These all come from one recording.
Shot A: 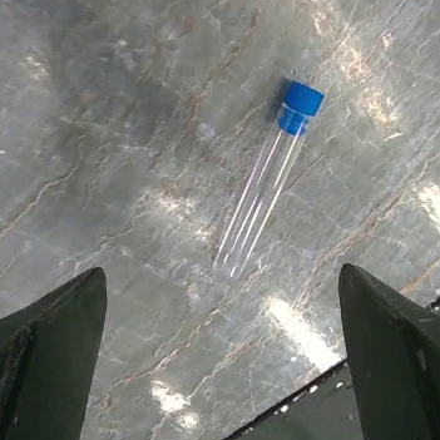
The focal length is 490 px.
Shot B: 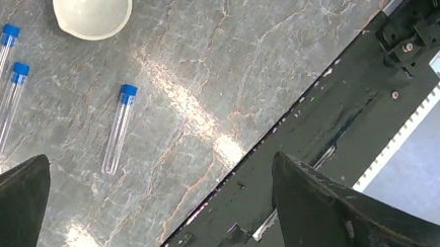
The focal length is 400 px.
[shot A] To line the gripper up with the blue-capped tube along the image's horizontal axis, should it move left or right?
right
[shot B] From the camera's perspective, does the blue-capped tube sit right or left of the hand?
left
